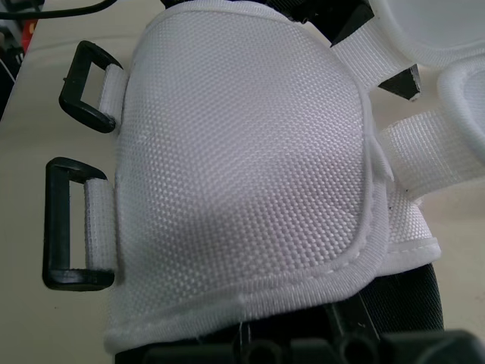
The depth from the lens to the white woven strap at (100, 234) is 8.4 cm.
